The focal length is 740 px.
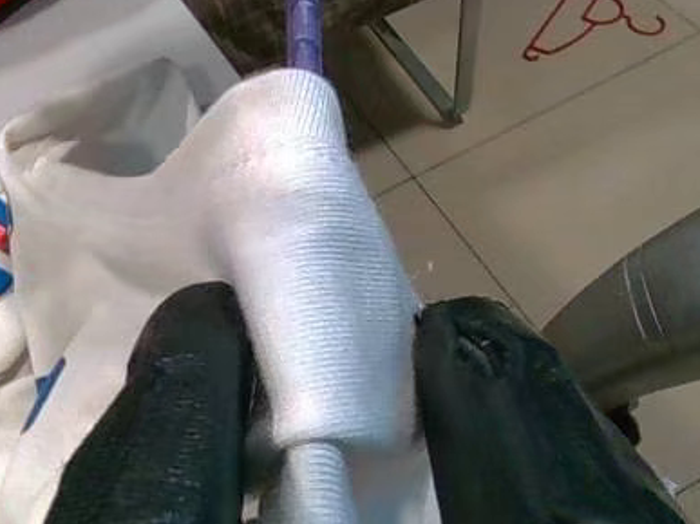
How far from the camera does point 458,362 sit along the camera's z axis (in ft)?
0.253

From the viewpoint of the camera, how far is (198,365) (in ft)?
0.232

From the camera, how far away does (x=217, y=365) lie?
7.2 cm

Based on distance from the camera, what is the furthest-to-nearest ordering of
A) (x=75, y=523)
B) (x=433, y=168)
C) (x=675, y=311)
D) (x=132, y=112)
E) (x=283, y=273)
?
(x=433, y=168) > (x=675, y=311) > (x=132, y=112) > (x=283, y=273) > (x=75, y=523)

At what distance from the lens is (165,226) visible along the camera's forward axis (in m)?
0.118

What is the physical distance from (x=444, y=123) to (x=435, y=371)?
122.6cm

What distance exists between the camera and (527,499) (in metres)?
0.064

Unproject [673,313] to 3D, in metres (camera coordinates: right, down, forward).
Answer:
(0.191, 0.031, 0.457)

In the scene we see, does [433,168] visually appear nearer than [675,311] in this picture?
No

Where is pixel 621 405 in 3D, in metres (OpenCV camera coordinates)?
(0.210, 0.113, 0.594)

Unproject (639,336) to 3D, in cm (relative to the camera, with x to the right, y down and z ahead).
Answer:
(18.2, 4.8, 48.4)

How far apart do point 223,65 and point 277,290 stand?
0.847 feet

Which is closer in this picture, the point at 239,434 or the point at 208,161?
the point at 239,434

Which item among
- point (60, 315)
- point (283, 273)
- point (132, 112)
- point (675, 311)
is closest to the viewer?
point (283, 273)

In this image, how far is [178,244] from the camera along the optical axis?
0.112 m

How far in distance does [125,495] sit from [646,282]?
46.3cm

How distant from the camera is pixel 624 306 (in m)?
0.492

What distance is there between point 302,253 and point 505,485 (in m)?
0.032

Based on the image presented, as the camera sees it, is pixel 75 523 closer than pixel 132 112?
Yes

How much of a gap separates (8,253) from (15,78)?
0.380ft

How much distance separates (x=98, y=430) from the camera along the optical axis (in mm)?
65

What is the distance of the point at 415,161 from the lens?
48.66 inches
